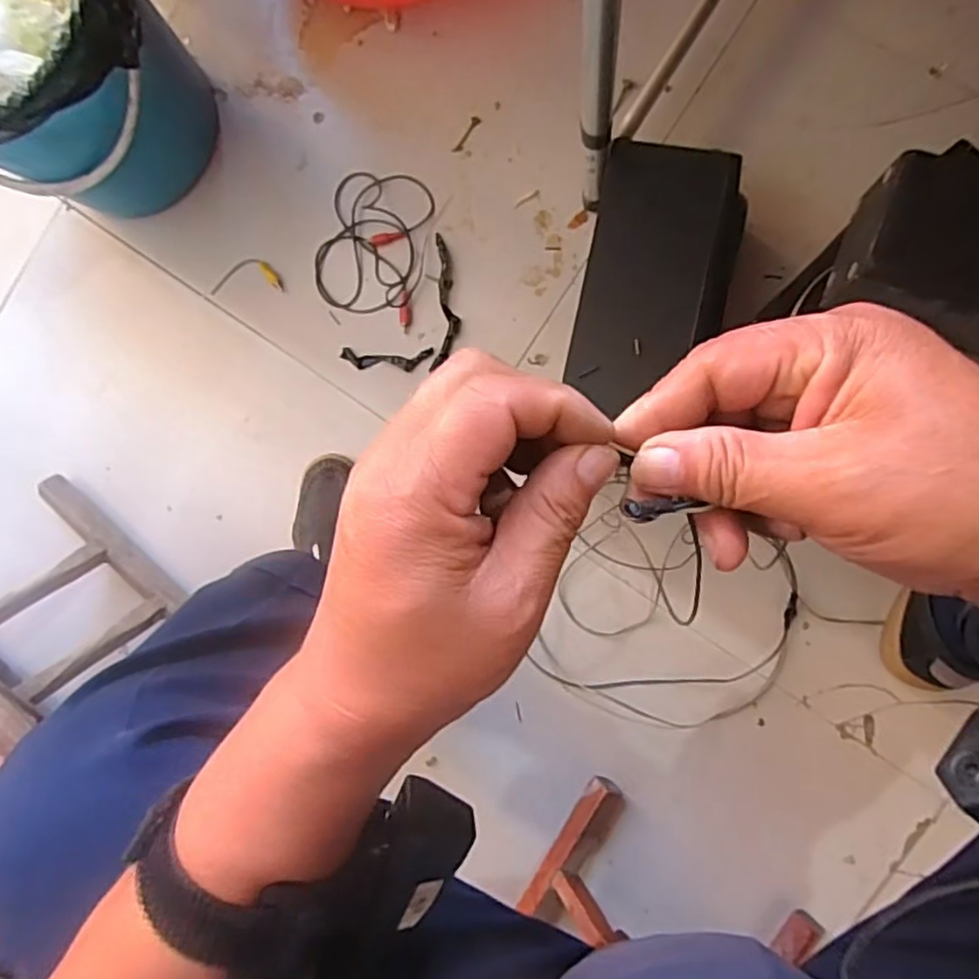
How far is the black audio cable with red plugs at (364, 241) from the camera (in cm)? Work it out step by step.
Edge pixels: (370, 172), (370, 315)
Real size ≈ 16.1 cm
Size in the image = 315 - 172 = 143 px
Focal length ≈ 680 px
Depth = focal length · real size / size in the image = 680 · 16.1 / 143 = 76.6 cm
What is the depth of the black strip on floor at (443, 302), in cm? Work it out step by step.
Edge pixels: (444, 239), (344, 361)
Real size ≈ 17.6 cm
Size in the image = √((444 - 344)² + (361 - 239)²) = 158 px
Depth = focal length · real size / size in the image = 680 · 17.6 / 158 = 75.7 cm
